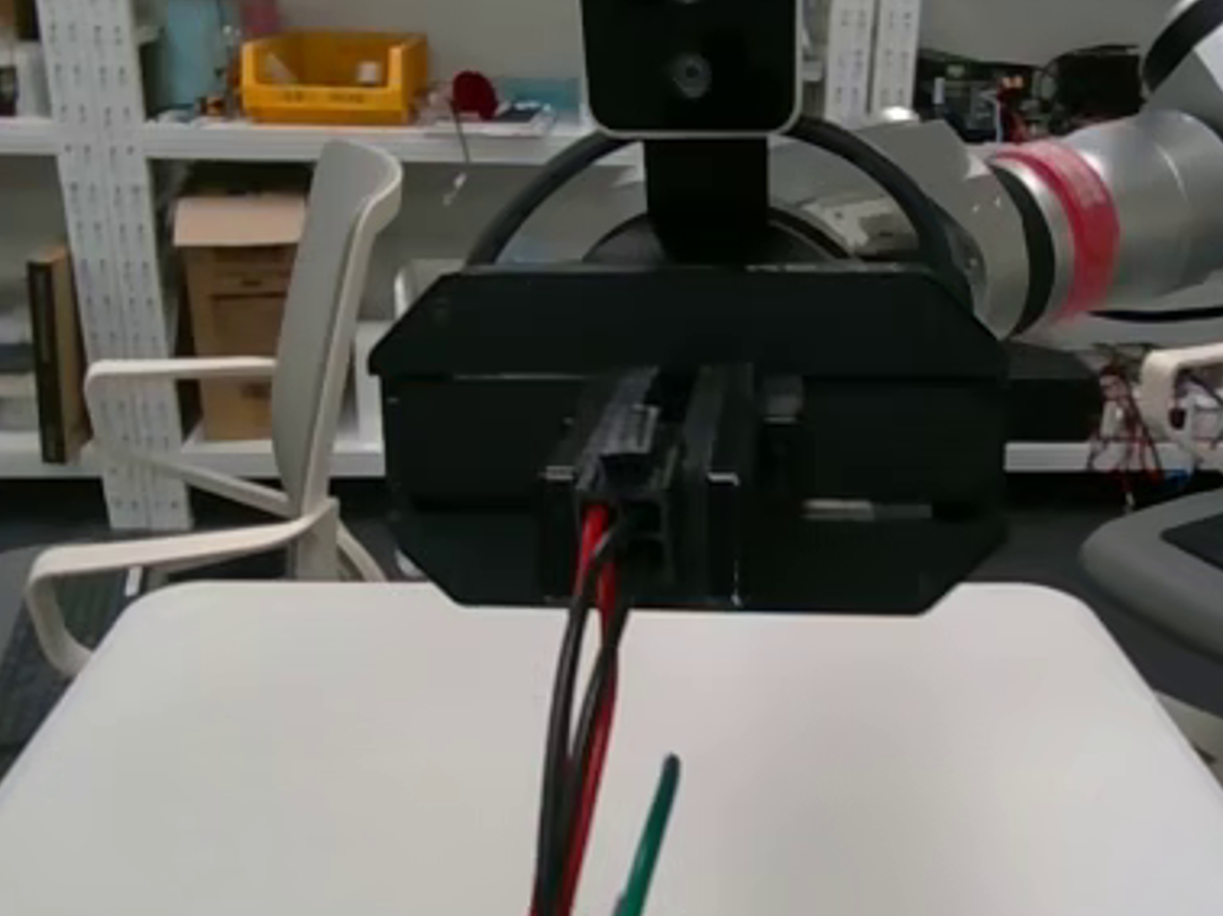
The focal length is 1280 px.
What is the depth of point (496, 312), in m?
0.237
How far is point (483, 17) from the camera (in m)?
2.806
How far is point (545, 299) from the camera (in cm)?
23.6
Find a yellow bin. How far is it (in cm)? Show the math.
Pixel: (292, 79)
Edge pixels: (244, 77), (425, 77)
Span in the image = 425 - 244 = 181 px
True span ≈ 37.6 cm
Distance from the camera = focal length * true span / span in the image = 1280 * 37.6 / 181 = 265.9 cm
